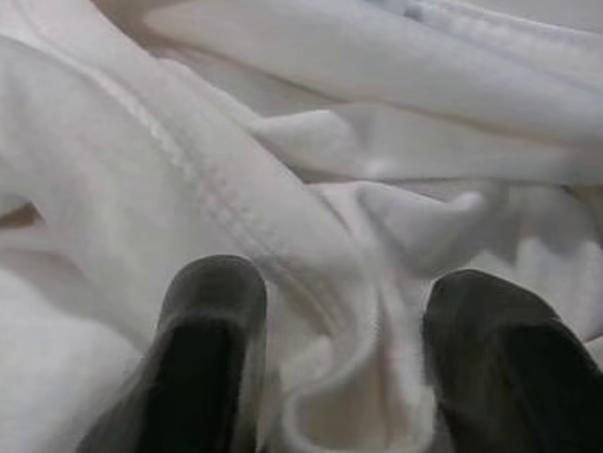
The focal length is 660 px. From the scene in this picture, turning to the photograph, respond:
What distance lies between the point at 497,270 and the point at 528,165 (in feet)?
0.065

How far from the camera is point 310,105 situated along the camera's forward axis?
0.126 metres

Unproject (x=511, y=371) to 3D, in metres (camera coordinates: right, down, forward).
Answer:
(0.022, 0.015, 0.069)

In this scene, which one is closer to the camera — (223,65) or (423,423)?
(423,423)

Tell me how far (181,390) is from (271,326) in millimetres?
35

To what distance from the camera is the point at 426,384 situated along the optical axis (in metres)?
0.090

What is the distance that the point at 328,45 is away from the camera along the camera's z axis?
4.77 inches

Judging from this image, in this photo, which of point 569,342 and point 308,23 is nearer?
point 569,342

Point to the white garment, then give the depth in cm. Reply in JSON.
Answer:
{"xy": [342, 416], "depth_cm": 8.5}

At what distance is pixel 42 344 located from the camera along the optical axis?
10.5 centimetres

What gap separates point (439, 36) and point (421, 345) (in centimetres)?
5.7

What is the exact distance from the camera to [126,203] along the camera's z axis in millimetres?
104

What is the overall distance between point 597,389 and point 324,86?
0.076m

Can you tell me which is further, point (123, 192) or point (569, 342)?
point (123, 192)

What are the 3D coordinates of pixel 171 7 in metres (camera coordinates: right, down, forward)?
(-0.025, -0.042, 0.128)

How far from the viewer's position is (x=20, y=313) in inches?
4.33

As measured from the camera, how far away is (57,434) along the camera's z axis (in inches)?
3.71

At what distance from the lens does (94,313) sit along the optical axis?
0.109 m
